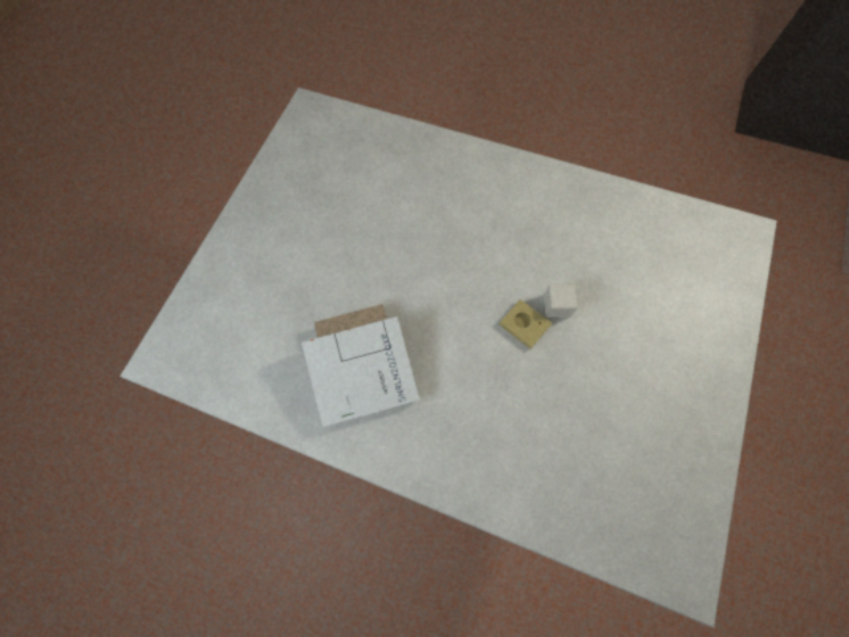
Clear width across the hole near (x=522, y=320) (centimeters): 2.6 cm
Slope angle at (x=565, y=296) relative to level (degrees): 0°
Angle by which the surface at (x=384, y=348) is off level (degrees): 16°
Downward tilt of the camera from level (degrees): 70°
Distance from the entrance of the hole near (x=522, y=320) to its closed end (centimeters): 1.0 cm
